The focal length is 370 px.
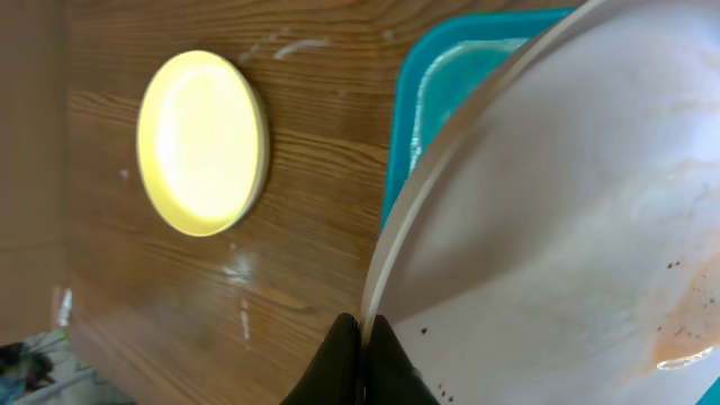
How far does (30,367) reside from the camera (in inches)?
103.33

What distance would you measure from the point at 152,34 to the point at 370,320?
1.540 feet

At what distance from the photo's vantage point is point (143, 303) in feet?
1.597

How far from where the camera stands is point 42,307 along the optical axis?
558mm

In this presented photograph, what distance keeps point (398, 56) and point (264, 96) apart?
0.457 ft

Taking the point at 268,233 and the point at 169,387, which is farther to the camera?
the point at 169,387

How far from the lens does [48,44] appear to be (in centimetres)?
49.5

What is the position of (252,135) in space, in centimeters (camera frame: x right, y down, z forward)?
(-10.6, -6.6, 35.6)

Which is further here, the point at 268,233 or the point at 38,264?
the point at 38,264

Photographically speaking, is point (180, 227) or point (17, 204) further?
point (17, 204)

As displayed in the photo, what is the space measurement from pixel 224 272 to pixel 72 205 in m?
0.325

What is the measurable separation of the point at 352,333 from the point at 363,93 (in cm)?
25.0

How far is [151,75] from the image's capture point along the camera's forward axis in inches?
16.83

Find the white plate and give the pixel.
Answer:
(563, 226)

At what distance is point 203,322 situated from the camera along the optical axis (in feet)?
1.419

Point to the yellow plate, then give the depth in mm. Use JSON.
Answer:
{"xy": [204, 143], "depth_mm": 391}

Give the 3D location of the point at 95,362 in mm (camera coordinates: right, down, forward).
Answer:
(-418, 249, 566)

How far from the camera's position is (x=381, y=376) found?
0.063 meters

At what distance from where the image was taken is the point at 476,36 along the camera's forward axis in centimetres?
24.9
